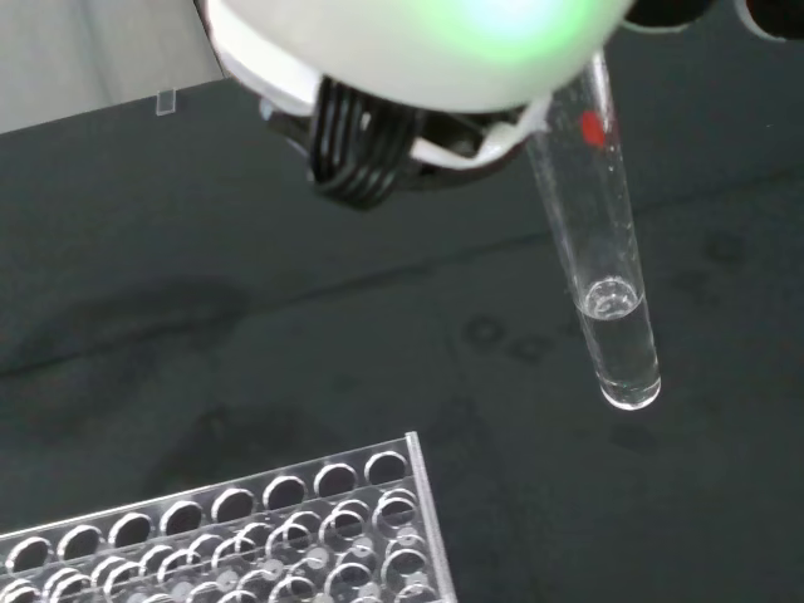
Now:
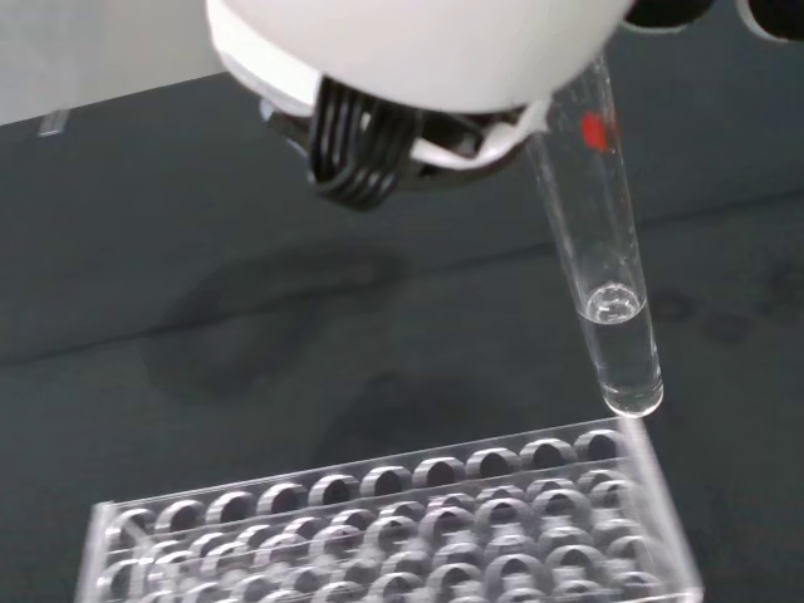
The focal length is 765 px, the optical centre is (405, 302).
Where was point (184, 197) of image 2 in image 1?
[26, 241]
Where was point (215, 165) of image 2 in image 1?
[60, 207]
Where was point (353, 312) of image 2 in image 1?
[189, 349]
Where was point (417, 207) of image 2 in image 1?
[258, 244]
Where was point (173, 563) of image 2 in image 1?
out of view
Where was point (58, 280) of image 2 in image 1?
out of view
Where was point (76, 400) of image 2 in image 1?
out of view
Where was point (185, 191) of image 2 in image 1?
[28, 235]
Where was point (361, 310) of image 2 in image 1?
[197, 348]
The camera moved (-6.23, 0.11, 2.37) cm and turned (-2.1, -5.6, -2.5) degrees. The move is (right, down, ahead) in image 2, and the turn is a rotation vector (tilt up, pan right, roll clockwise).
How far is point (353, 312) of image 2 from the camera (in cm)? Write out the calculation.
Match in image 1: (189, 349)
Lens distortion: small
With the camera's turn undone = (189, 349) rotated by (2.1, 5.6, 2.5) degrees = (267, 313)
Disparity in x = 267 - 353 = -86 px
Pixels from centre = 267 - 405 = -138 px
Depth = (focal length * move right - pixels from centre * move ahead) / disparity = (765 * (-6.23) - (-138) * 2.37) / (-86) = (-4765.95 - (-327.06)) / (-86) = -4438.89 / (-86) = 51.6 cm
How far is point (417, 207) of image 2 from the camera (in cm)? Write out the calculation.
Match in image 1: (258, 244)
Lens distortion: small
With the camera's turn undone = (258, 244) rotated by (2.1, 5.6, 2.5) degrees = (337, 212)
Disparity in x = 337 - 417 = -80 px
Pixels from centre = 337 - 405 = -68 px
Depth = (focal length * move right - pixels from centre * move ahead) / disparity = (765 * (-6.23) - (-68) * 2.37) / (-80) = (-4765.95 - (-161.16)) / (-80) = -4604.79 / (-80) = 57.6 cm
